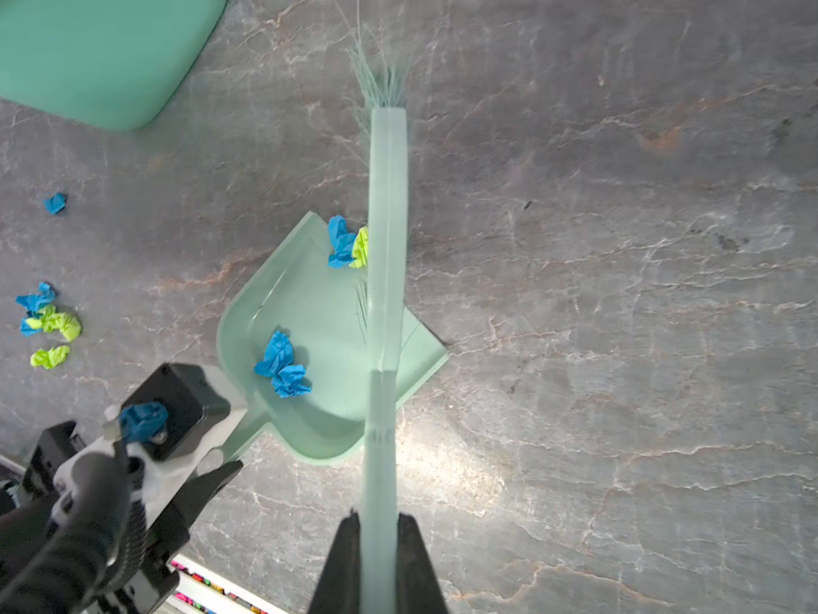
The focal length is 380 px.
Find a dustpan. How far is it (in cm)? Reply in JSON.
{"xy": [302, 298], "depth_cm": 30.3}
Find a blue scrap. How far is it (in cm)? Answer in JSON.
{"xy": [343, 239], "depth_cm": 27.8}
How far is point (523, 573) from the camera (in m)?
0.27
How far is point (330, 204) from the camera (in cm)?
28.8
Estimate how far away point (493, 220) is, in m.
0.25
